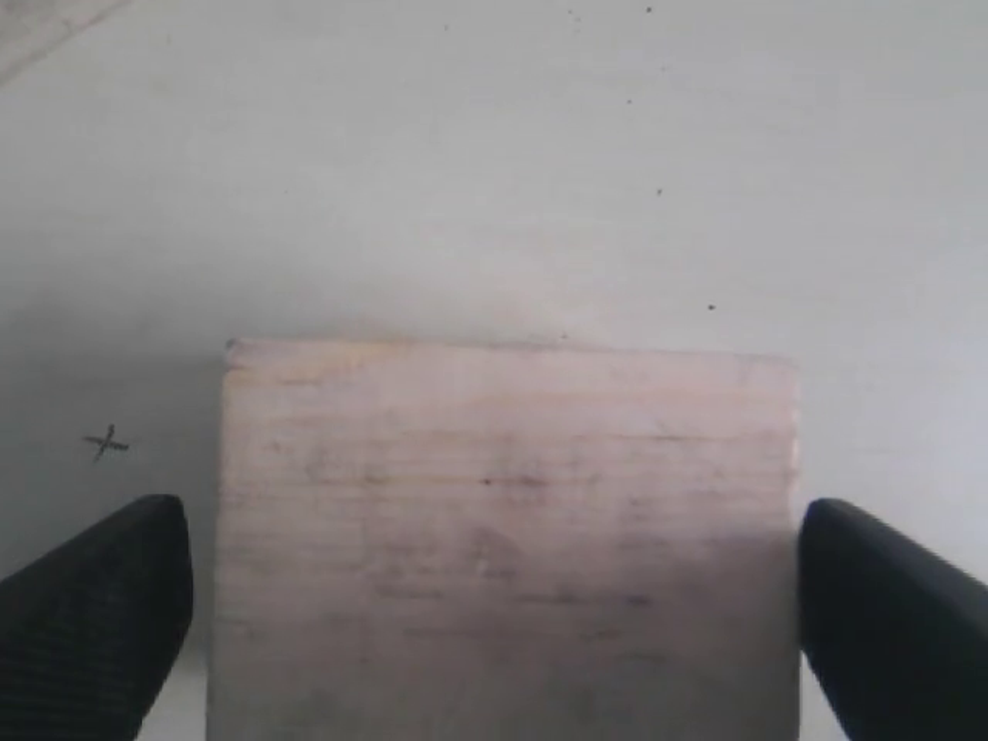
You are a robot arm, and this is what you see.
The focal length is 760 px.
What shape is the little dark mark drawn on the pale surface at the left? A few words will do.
A small cross
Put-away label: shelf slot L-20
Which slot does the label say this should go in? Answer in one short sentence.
The label says it goes in shelf slot L-20.
Are your fingers closer to the cube at 510,527 or the small pen cross at 107,445? Answer in a sentence.
Of the two candidates, the cube at 510,527 and the small pen cross at 107,445, the one nearest the TCP is the cube.
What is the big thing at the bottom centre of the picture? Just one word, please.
Block
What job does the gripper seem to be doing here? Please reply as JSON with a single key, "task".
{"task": "gripping or handling a wooden block"}
